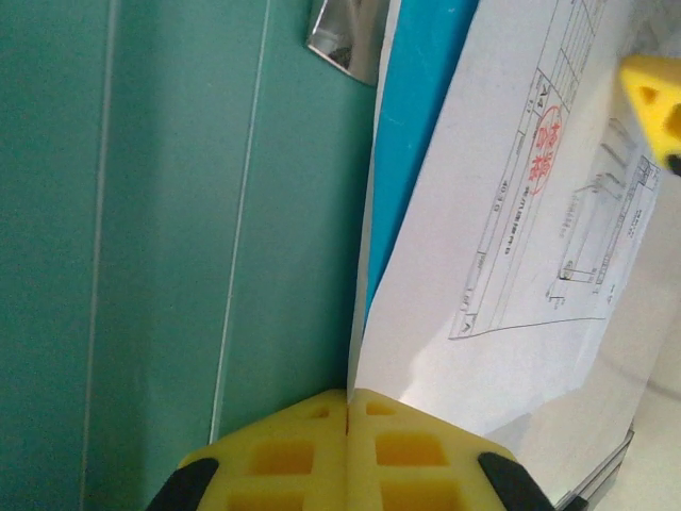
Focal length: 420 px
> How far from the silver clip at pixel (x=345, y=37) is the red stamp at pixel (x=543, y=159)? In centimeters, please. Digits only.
9.0
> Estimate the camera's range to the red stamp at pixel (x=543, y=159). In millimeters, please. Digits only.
133
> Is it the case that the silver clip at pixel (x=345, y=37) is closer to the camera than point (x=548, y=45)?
Yep.
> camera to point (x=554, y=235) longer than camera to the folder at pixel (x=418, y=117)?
Yep.
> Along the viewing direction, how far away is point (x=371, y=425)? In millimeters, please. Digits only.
73
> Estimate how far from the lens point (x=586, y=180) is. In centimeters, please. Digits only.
16.5
